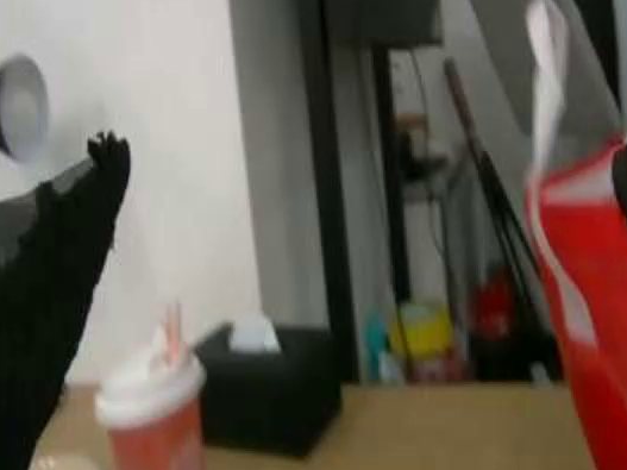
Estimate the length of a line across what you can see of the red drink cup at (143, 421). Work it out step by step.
Actual size ≈ 8.2 cm
Opposite edges: (99, 423), (200, 420)
Apparent size = √((200 - 99)² + (423 - 420)²) = 101 px
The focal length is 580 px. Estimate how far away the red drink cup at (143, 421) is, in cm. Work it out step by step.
Depth = focal length · actual size / apparent size = 580 · 8.2 / 101 = 47.1 cm
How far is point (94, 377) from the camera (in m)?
1.093
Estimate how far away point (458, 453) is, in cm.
70.2
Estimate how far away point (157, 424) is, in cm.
46.8
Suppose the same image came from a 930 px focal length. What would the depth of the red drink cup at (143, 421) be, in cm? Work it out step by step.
Depth = focal length · actual size / apparent size = 930 · 8.2 / 101 = 75.5 cm
